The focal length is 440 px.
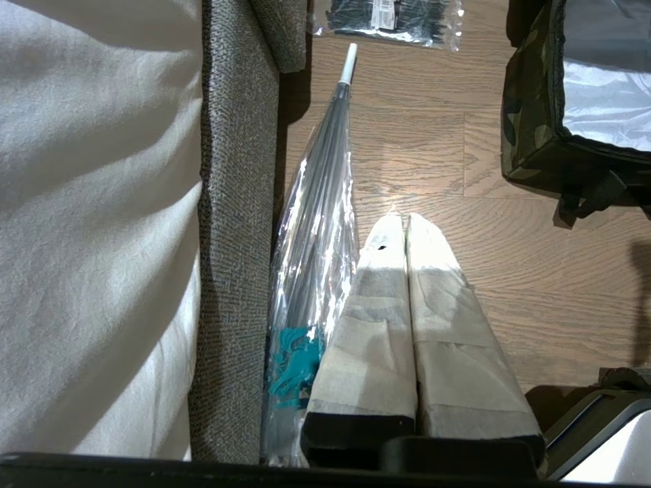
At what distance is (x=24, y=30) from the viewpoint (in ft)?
0.569

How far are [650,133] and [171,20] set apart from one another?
26.98 inches

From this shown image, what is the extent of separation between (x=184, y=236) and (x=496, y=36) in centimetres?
60.9

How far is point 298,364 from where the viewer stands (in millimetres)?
545

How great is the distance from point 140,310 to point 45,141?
0.099m

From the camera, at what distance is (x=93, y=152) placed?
21.2 centimetres

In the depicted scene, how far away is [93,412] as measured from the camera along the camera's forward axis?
21.1 centimetres

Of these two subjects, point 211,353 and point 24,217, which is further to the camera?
point 211,353

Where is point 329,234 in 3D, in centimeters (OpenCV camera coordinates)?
(0.7, -1.3, 62.5)

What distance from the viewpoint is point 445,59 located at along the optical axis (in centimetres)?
67.6

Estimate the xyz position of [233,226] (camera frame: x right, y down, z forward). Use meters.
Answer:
(-0.078, -0.015, 0.386)

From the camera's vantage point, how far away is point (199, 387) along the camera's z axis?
0.331m

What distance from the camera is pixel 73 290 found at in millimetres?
202

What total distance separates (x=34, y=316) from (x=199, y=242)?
14.2cm

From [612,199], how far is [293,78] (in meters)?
0.499

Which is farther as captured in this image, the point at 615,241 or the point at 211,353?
the point at 615,241

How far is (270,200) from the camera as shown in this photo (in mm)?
525

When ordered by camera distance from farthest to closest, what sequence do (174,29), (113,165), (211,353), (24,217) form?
(211,353) > (174,29) > (113,165) > (24,217)

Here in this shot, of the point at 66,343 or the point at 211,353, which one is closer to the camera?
the point at 66,343

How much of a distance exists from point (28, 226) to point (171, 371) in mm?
126

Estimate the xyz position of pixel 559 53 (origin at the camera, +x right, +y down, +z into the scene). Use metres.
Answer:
(0.274, -0.222, 0.495)

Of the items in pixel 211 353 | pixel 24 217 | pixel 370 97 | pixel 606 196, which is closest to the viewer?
pixel 24 217

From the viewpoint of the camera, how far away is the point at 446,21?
2.238ft
